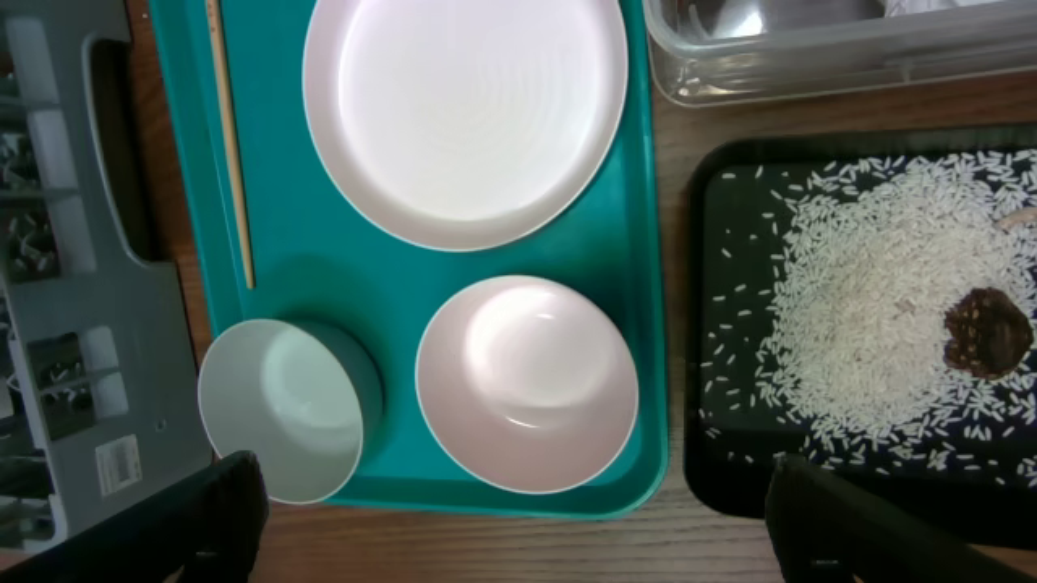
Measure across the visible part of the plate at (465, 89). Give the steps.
Physical size: about 17.8 cm
Opposite edges: (308, 125), (616, 125)
Size in the image = 616 - 308 = 308 px
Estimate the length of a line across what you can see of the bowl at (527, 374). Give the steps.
Physical size: about 12.0 cm
Opposite edges: (417, 384), (637, 384)
Size in the image = 637 - 417 = 220 px
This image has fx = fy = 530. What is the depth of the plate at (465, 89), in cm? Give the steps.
Distance = focal length * physical size / size in the image = 530 * 17.8 / 308 = 30.6 cm
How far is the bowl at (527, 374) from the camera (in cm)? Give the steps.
Distance = focal length * physical size / size in the image = 530 * 12.0 / 220 = 28.9 cm
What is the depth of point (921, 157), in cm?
25.0
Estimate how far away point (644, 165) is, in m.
0.273
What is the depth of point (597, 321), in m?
0.288
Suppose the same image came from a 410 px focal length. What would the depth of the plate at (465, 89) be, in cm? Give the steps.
Distance = focal length * physical size / size in the image = 410 * 17.8 / 308 = 23.7 cm
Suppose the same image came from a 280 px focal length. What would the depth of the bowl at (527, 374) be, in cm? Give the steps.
Distance = focal length * physical size / size in the image = 280 * 12.0 / 220 = 15.3 cm
